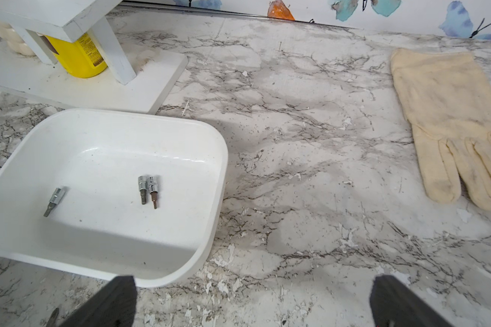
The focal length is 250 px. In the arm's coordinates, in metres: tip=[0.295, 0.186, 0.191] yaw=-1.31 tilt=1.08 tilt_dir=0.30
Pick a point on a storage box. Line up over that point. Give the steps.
Storage box: pixel (220, 173)
Spot straight below the gripper: (260, 322)
Error right in the picture ≈ -0.036 m
Error up in the picture ≈ 0.114 m
Picture right, in the arm's axes = (cos(yaw), sin(yaw)) = (cos(-1.31), sin(-1.31)) = (0.258, -0.966)
Picture up, in the arm's axes = (-sin(yaw), cos(yaw)) = (0.966, 0.258)
Move = error right × picture right + error up × picture up = -0.036 × (0.258, -0.966) + 0.114 × (0.966, 0.258) = (0.101, 0.064) m
Goal = tip + move = (0.295, 0.186) + (0.101, 0.064) = (0.396, 0.250) m
Length of the move = √(0.101² + 0.064²) = 0.120 m
Lined up to begin with (within 0.02 m)? 0.120 ≥ 0.02, so no
